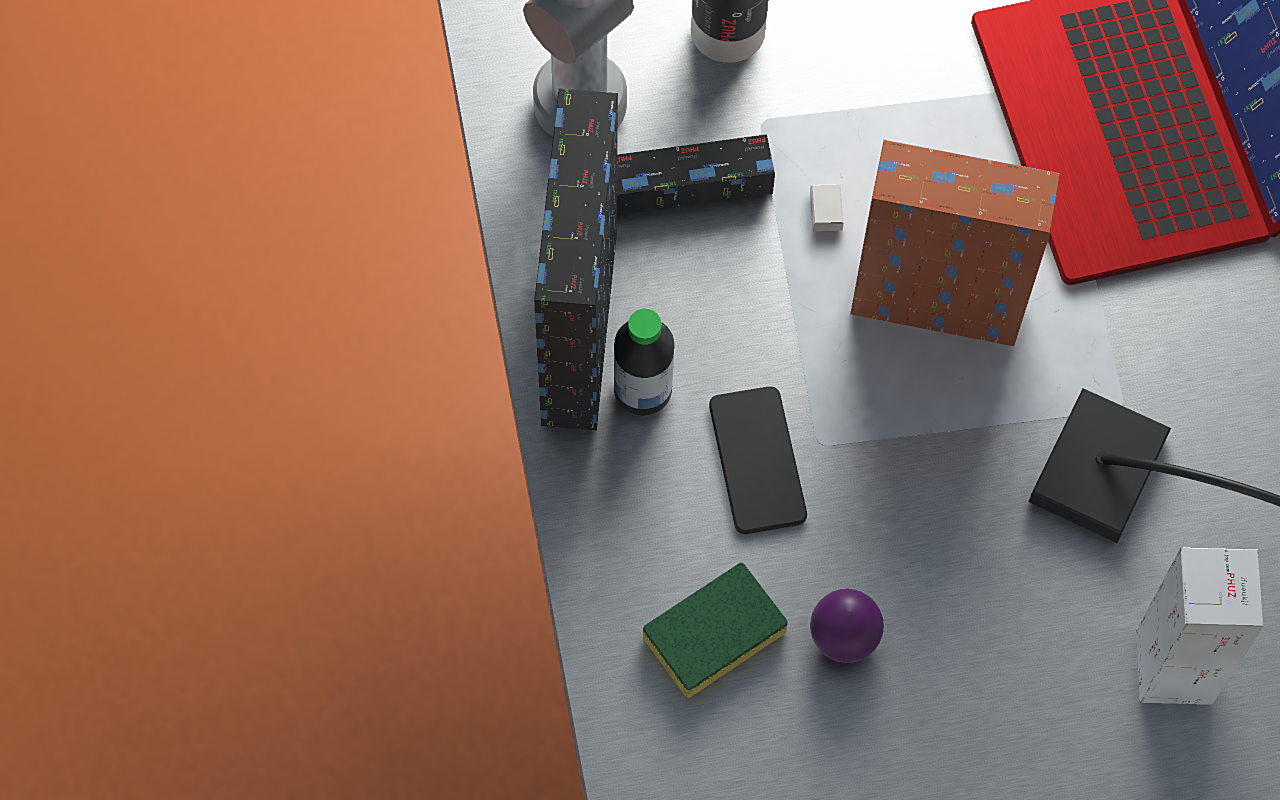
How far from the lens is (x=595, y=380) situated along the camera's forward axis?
2.459 meters

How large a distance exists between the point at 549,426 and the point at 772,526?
0.765 feet

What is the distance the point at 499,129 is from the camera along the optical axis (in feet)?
8.845

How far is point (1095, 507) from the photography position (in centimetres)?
250.7

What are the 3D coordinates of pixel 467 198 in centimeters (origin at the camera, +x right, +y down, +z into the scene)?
(-21.6, -25.3, 339.5)

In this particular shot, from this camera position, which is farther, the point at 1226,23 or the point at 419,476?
the point at 419,476

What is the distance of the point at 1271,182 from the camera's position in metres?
2.642

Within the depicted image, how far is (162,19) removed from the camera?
349.8cm

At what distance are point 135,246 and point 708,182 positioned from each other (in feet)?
3.317

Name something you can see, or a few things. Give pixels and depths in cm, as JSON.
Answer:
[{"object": "block", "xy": [826, 207], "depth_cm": 264.4}]

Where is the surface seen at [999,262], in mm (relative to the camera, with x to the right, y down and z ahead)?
(326, -125, 2458)

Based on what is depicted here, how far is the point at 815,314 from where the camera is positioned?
102.95 inches

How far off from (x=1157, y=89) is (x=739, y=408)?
1.800 ft

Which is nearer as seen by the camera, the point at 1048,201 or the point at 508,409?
the point at 1048,201

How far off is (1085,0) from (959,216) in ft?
1.515

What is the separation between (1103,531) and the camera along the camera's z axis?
2.512 metres

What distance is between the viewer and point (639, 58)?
8.962 ft

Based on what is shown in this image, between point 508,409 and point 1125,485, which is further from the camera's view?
point 508,409
